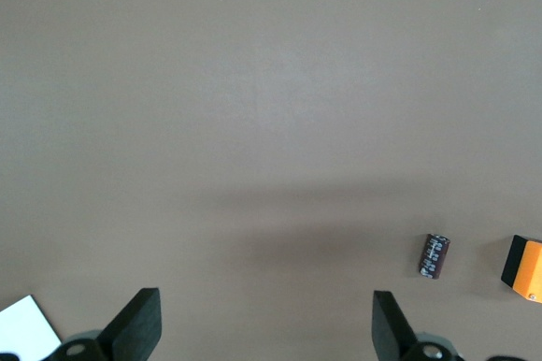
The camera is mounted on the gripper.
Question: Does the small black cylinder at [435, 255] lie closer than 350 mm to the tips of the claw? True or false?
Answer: false

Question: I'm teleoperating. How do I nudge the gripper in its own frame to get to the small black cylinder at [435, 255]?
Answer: right by 223 mm, then down by 113 mm, then forward by 357 mm

